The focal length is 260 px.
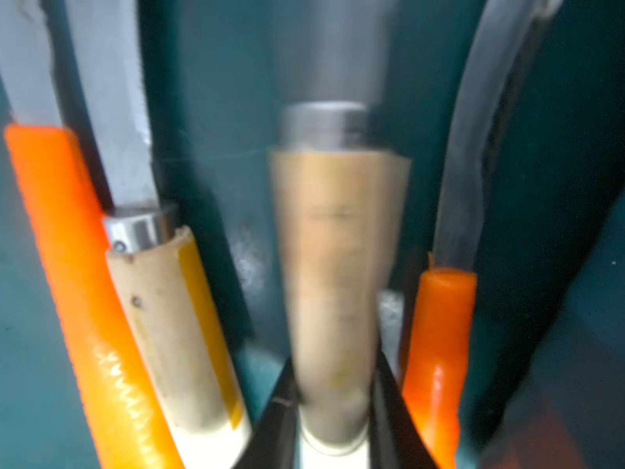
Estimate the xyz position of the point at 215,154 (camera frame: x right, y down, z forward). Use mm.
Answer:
(-26, -20, 72)

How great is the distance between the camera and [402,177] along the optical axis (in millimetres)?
68

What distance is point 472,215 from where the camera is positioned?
0.069 m

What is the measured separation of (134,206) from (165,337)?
0.109 ft

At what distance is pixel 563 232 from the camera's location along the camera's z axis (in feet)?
0.232

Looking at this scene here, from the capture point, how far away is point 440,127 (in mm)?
64

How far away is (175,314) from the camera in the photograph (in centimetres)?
7.1

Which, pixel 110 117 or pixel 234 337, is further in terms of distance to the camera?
pixel 234 337

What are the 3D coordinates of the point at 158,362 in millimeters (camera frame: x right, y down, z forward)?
(-42, 33, 75)

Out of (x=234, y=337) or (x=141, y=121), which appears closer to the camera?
(x=141, y=121)

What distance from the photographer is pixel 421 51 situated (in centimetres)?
5.8

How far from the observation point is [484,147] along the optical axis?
0.062m

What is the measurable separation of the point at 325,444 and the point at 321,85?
0.096m

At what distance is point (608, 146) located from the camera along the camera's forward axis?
0.061 metres

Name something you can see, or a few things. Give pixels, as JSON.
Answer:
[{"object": "pale-handled sickle", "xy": [334, 264]}]

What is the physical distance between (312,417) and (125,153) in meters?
0.087

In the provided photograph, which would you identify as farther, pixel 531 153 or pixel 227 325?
pixel 227 325
